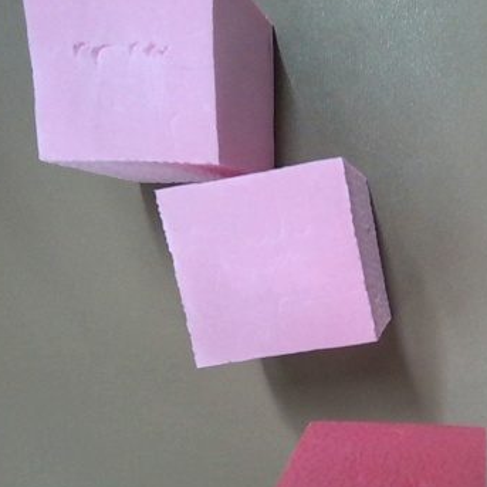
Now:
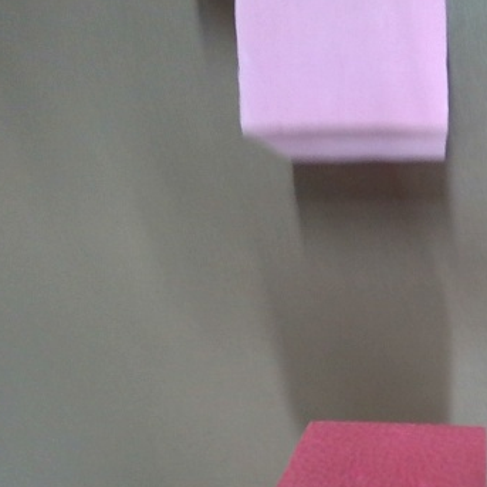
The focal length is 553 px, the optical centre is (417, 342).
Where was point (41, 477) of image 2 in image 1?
out of view
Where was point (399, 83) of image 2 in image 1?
[327, 309]
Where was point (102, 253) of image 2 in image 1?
[101, 442]
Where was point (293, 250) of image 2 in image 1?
[269, 417]
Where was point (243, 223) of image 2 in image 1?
[221, 400]
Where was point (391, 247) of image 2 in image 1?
[357, 402]
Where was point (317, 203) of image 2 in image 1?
[284, 373]
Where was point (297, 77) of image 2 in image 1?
[238, 317]
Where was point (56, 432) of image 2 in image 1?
out of view
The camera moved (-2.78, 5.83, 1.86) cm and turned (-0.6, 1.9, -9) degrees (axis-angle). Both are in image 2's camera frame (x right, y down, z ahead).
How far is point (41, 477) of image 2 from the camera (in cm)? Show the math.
In image 1: out of view, so can't triangulate
Depth ≈ 25.4 cm
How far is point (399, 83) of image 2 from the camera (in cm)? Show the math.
In image 1: (327, 309)
Lens distortion: small
With the camera's turn undone = (327, 309) rotated by (0.6, -1.9, 9) degrees = (315, 288)
Shift in y = 288 − 83 = 205 px
Pixels from centre = 288 − 342 = -54 px
Depth = (focal length × move down − pixels from centre × move ahead) / shift = (553 × 5.83 − (-54) × 1.86) / 205 = (3223.99 − (-100.44)) / 205 = 3324.43 / 205 = 16.2 cm
